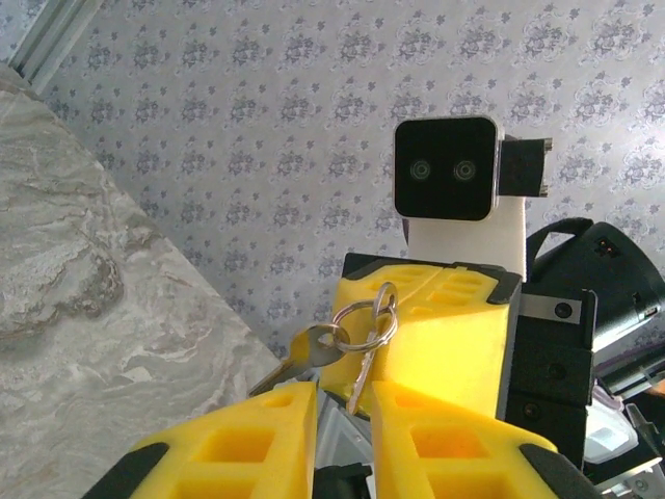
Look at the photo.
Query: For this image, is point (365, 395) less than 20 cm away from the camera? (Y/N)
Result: Y
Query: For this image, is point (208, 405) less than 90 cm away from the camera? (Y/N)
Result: Y
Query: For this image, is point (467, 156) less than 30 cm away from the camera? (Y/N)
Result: Y
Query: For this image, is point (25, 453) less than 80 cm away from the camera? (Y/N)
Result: Y
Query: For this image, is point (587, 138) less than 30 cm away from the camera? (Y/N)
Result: N
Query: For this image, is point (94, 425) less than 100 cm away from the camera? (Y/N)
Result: Y
